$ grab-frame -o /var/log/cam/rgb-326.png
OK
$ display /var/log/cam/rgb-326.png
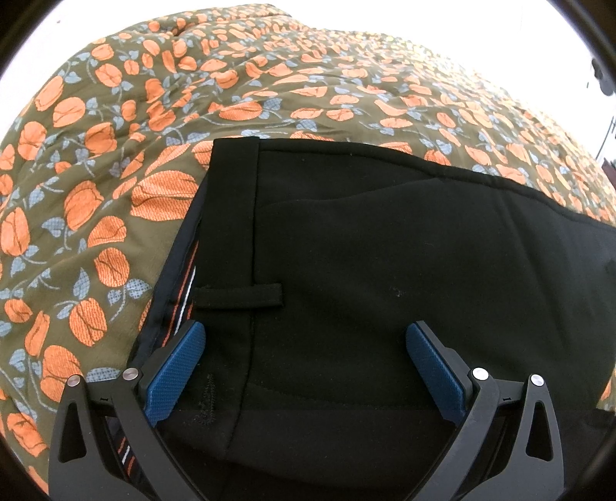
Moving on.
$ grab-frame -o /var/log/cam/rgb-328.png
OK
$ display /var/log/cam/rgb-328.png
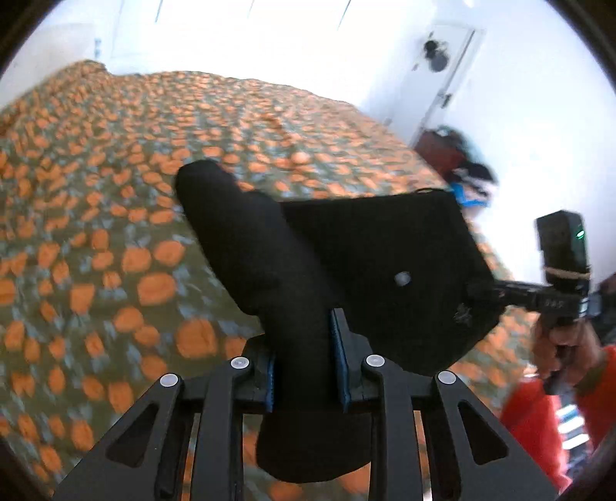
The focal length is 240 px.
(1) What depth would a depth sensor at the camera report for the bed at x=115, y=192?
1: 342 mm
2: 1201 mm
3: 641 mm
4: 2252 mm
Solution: 1: 342 mm
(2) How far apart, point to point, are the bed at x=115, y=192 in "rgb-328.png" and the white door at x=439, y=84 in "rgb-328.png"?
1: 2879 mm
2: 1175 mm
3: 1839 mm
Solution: 1: 2879 mm
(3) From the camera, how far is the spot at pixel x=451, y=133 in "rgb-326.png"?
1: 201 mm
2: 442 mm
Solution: 1: 201 mm
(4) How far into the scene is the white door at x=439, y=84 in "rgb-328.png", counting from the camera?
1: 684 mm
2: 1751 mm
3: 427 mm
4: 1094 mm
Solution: 2: 1751 mm
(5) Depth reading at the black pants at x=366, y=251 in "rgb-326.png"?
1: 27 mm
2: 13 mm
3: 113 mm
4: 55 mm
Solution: 3: 113 mm
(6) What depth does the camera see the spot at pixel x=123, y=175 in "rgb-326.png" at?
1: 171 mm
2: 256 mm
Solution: 1: 171 mm
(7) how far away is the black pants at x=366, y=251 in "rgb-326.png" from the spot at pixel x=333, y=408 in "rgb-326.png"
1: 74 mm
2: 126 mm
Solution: 1: 74 mm
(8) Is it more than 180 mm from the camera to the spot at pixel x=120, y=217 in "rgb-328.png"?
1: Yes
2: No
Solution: 1: Yes
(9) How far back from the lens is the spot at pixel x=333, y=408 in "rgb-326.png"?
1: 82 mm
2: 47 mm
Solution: 1: 82 mm
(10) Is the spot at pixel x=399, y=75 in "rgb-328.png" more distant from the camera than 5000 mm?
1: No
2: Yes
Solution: 1: No
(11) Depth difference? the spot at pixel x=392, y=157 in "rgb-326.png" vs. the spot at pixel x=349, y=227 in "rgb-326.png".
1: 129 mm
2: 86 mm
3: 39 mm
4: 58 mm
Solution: 3: 39 mm
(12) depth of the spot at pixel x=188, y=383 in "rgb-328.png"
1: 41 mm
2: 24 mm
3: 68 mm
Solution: 3: 68 mm
